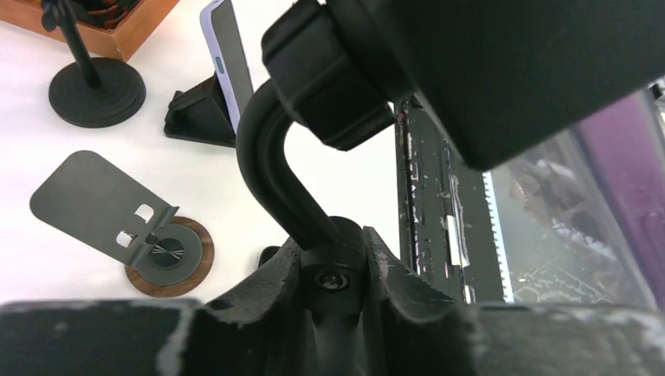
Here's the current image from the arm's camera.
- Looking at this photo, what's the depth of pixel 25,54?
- around 49.8 centimeters
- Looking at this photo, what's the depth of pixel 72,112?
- around 45.5 centimeters
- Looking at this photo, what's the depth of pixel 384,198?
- around 48.4 centimeters
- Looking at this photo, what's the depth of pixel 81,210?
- around 30.0 centimeters
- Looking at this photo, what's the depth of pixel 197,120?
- around 47.5 centimeters
